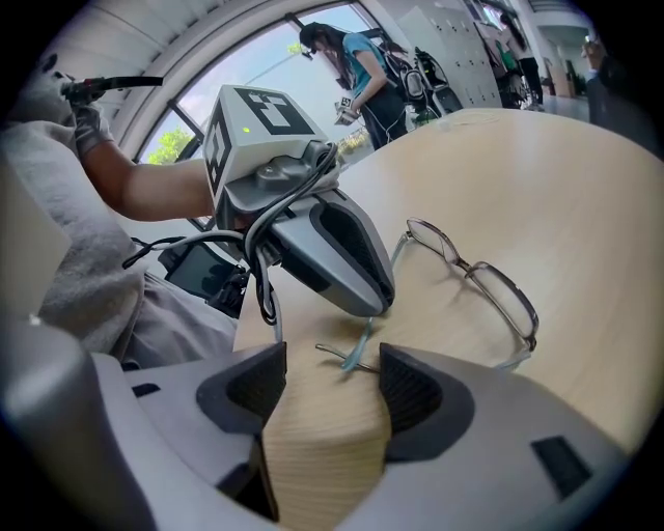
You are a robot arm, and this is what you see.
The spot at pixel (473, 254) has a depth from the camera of 11.0cm.
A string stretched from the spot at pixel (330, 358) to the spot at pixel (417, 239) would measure 15.2cm.
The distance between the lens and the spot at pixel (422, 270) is 13.1cm.
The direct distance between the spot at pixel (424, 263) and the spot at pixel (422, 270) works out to 0.7cm.
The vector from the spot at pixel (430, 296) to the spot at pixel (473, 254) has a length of 5.7cm.
